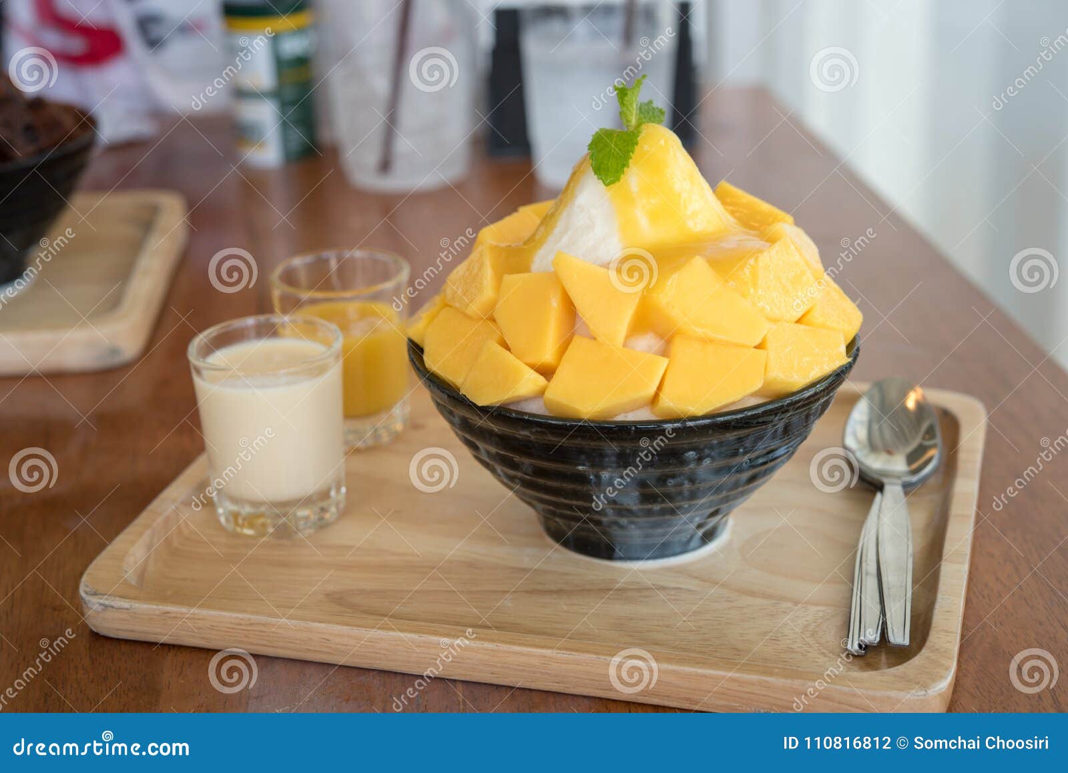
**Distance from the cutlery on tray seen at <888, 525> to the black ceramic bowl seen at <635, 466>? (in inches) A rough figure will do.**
5 inches.

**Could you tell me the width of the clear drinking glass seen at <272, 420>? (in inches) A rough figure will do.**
2 inches.

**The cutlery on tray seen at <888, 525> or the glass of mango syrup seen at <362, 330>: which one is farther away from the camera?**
The glass of mango syrup.

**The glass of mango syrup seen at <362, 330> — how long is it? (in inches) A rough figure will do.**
3 inches.

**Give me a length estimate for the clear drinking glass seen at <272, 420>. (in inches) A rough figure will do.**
3 inches.

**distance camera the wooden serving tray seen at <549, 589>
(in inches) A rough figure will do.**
23 inches.

